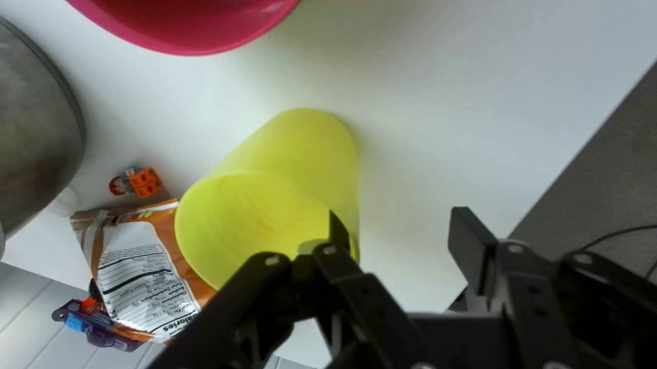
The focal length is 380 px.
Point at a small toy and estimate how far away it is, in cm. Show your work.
Pixel: (137, 181)
Edges: (109, 182), (160, 182)
Size in the image = 160 - 109 = 51 px
Real size ~ 3.2 cm
Depth = focal length * real size / size in the image = 380 * 3.2 / 51 = 23.8 cm
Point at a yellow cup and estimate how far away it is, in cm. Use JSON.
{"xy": [256, 208], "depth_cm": 20.3}
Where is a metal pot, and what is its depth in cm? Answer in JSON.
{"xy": [42, 124], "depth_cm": 20.1}
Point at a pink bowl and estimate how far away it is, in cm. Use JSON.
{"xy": [181, 27], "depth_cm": 15.5}
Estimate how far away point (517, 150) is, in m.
0.195
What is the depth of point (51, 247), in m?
0.326
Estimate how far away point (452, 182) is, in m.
0.213
